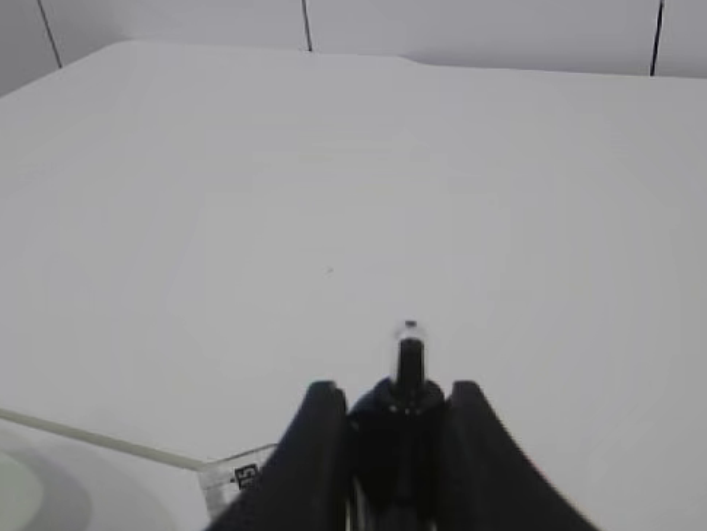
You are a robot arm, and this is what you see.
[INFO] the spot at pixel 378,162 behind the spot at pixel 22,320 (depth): 5.6 inches
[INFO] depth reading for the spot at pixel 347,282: 18.7 inches
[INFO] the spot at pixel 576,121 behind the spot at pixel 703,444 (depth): 12.6 inches
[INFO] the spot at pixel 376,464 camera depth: 4.5 inches
